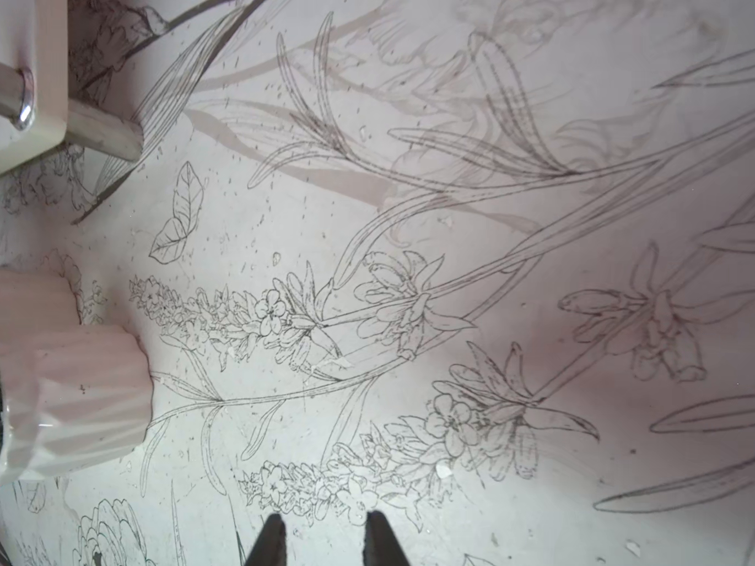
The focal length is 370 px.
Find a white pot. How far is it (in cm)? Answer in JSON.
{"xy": [76, 384], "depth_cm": 21.8}
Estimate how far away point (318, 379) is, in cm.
18.1
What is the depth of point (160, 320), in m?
0.251
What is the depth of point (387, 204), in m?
0.160
